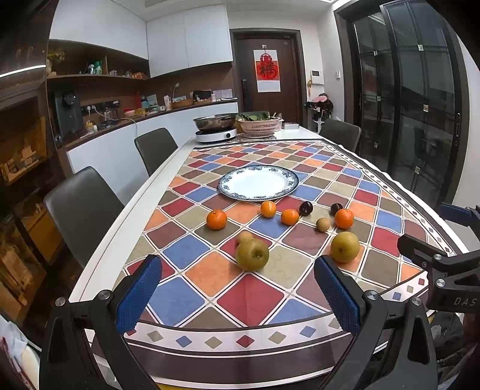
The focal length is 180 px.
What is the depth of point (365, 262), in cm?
24.1
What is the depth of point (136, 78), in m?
1.51
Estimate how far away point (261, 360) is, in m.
0.15
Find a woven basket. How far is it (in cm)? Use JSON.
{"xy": [257, 127], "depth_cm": 94.8}
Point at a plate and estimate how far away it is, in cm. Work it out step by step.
Pixel: (255, 183)
Endpoints: (218, 183), (298, 183)
Apparent span = 298 - 218 = 80 px
Actual span ≈ 21.8 cm
Depth = focal length × actual span / apparent span = 180 × 21.8 / 80 = 49.0 cm
